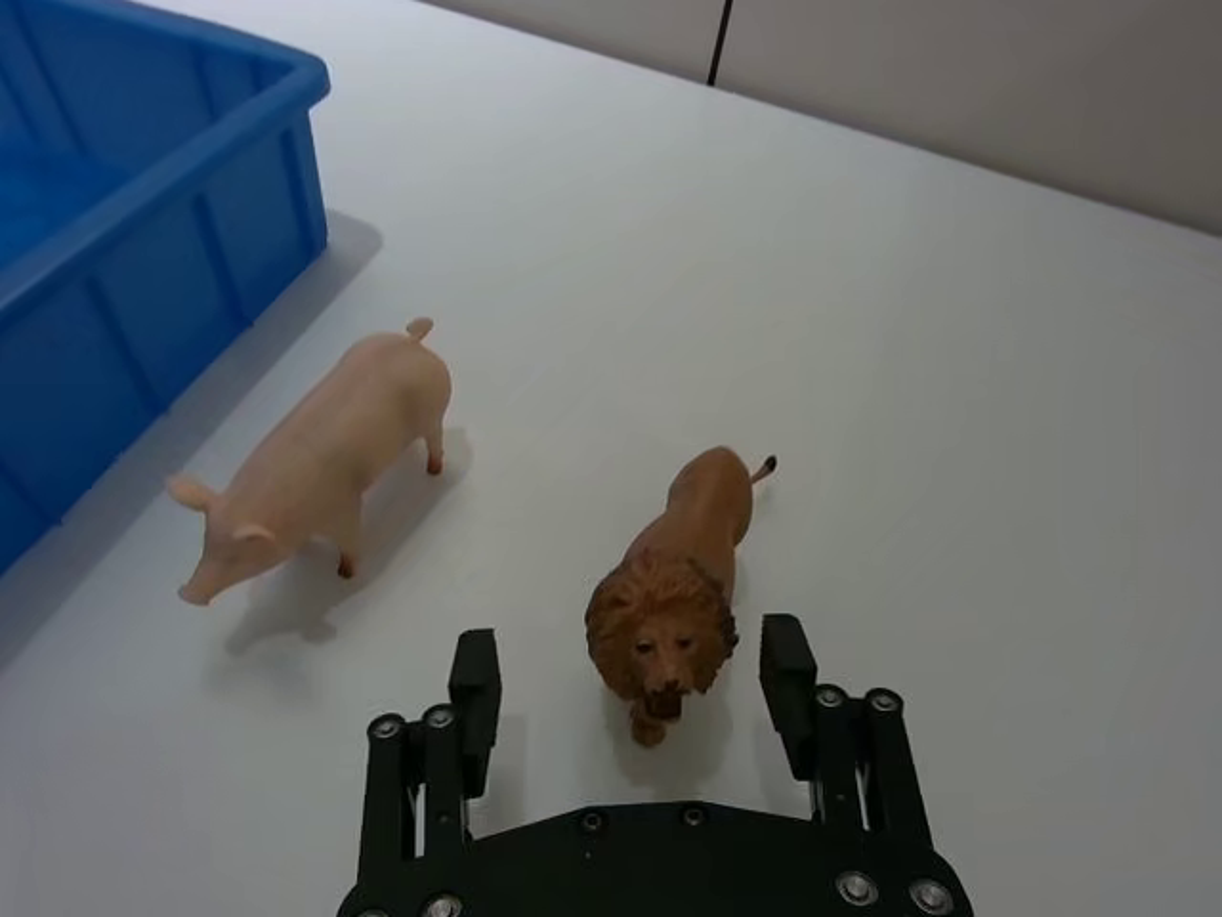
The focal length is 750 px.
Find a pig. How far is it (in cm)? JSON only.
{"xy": [327, 469], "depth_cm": 18.8}
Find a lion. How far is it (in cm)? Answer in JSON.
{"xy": [692, 545], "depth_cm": 17.5}
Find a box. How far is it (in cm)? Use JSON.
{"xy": [193, 161], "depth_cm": 22.0}
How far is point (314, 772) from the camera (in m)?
0.181
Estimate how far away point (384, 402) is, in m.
0.201
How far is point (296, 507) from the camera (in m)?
0.182
